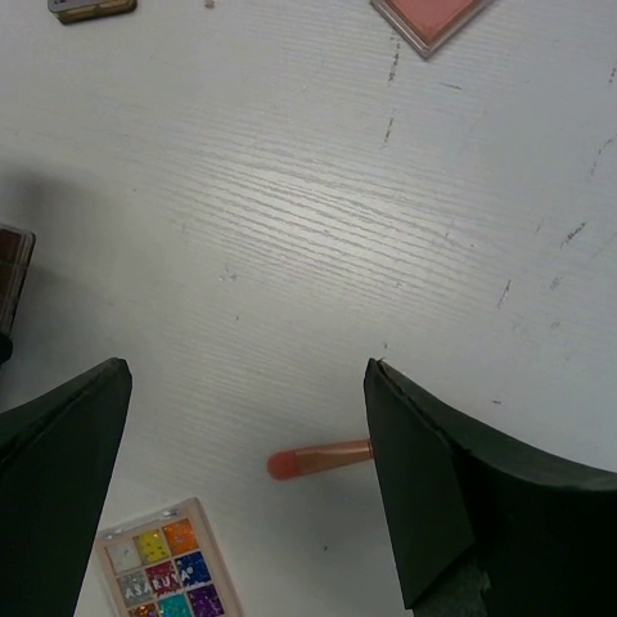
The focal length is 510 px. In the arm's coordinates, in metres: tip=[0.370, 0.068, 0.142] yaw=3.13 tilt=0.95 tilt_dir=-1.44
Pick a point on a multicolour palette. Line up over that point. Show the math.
Multicolour palette: at (158, 566)
Where the gripper would land: (303, 357)
Gap right in the picture ≈ -0.082 m
Gap up in the picture ≈ -0.121 m
Picture right, in the arm's axes = (cos(yaw), sin(yaw)) = (cos(3.13), sin(3.13)) = (-1.000, 0.012)
Picture up, in the arm's axes = (-sin(yaw), cos(yaw)) = (-0.012, -1.000)
Move = gap right × picture right + gap up × picture up = -0.082 × (-1.000, 0.012) + (-0.121) × (-0.012, -1.000) = (0.083, 0.120) m
Goal = tip + move = (0.370, 0.068) + (0.083, 0.120) = (0.453, 0.188) m
Distance to move = √(0.083² + 0.120²) = 0.146 m
Lined up before the move (within 0.02 m)? 0.146 ≥ 0.02, so no
